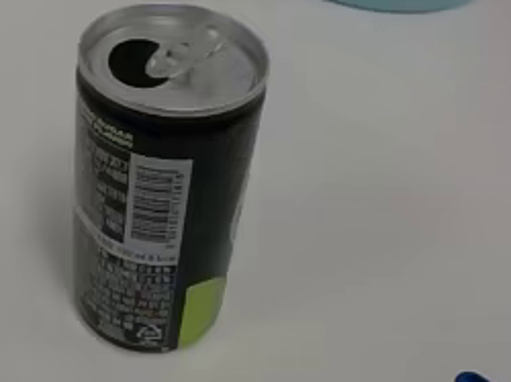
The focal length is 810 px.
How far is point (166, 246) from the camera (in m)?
0.23
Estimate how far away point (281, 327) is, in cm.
28.1
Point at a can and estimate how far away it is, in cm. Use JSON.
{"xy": [166, 125], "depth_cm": 20.3}
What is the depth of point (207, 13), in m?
0.23
